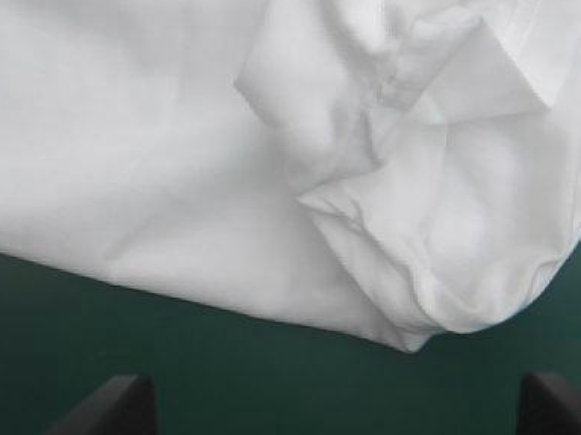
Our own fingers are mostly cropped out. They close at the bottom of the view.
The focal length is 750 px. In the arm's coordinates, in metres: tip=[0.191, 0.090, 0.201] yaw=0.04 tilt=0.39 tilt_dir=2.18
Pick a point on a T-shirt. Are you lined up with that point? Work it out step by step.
T-shirt: at (430, 284)
Spot straight below the gripper: (399, 329)
Error right in the picture ≈ 0.009 m
Error up in the picture ≈ 0.014 m
Picture right, in the arm's axes = (cos(yaw), sin(yaw)) = (cos(0.04), sin(0.04)) = (0.999, 0.040)
Picture up, in the arm's axes = (-sin(yaw), cos(yaw)) = (-0.040, 0.999)
Move = error right × picture right + error up × picture up = 0.009 × (0.999, 0.040) + 0.014 × (-0.040, 0.999) = (0.008, 0.014) m
Goal = tip + move = (0.191, 0.090) + (0.008, 0.014) = (0.199, 0.104) m
Length of the move = √(0.008² + 0.014²) = 0.016 m
Lined up (within 0.02 m)? 0.016 < 0.02, so yes
